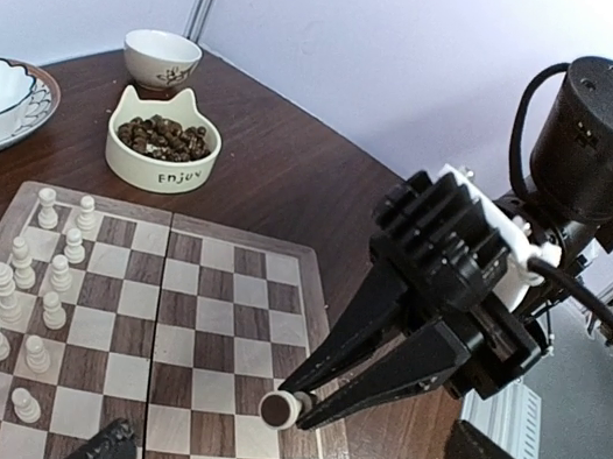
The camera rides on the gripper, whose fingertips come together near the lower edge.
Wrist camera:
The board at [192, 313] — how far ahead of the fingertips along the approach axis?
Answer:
172 mm
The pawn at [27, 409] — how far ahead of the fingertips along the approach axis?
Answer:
55 mm
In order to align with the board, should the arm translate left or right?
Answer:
Left
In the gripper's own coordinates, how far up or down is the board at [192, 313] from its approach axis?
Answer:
77 mm down
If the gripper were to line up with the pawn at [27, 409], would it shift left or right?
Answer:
Left
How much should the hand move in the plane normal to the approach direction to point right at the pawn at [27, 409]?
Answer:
148 mm left, 70 mm down
